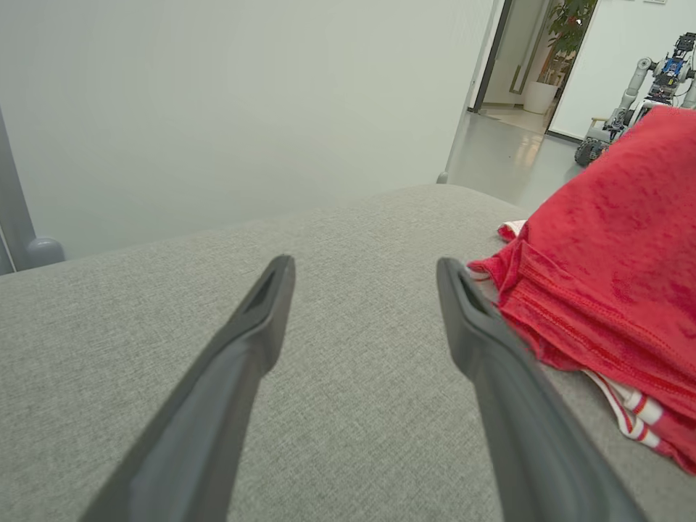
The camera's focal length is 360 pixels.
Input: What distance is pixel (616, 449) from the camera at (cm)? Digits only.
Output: 19.8
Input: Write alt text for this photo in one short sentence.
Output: Two grey gripper fingers reach over a grey surface beside a crumpled red cloth, with a robot in the background.
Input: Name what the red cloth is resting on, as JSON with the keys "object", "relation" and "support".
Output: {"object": "red cloth", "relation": "on", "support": "grey fabric-covered surface"}
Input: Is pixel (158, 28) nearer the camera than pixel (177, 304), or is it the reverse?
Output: pixel (177, 304)
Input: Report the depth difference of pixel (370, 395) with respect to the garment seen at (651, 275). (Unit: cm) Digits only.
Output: -3.1
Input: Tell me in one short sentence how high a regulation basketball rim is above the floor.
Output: A regulation basketball rim is 10 feet (about 3.05 metres) above the floor.
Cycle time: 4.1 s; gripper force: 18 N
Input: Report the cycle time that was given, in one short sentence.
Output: The cycle time is 4.1 s.
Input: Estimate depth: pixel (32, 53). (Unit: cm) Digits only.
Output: 39.3
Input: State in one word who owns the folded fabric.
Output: Unknown
